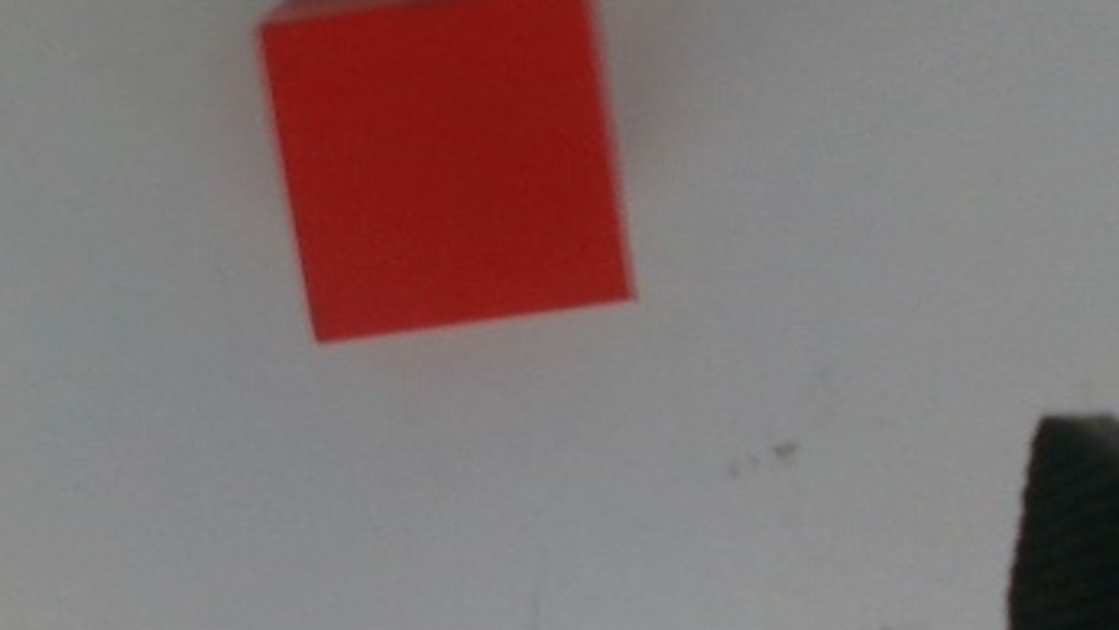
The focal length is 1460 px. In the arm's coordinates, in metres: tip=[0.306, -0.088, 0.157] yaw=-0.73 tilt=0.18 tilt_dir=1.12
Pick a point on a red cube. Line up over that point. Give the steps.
Red cube: at (442, 121)
Spot straight below the gripper: (441, 257)
Offset right in the picture ≈ 0.000 m
Offset up in the picture ≈ 0.021 m
Picture right, in the arm's axes = (cos(yaw), sin(yaw)) = (cos(-0.73), sin(-0.73)) = (0.745, -0.667)
Picture up, in the arm's axes = (-sin(yaw), cos(yaw)) = (0.667, 0.745)
Move = offset right × picture right + offset up × picture up = 0.000 × (0.745, -0.667) + 0.021 × (0.667, 0.745) = (0.014, 0.016) m
New position = tip + move = (0.306, -0.088) + (0.014, 0.016) = (0.320, -0.072) m
Length of the move = √(0.014² + 0.016²) = 0.021 m
Lined up before moving (within 0.02 m)? 0.021 ≥ 0.02, so no
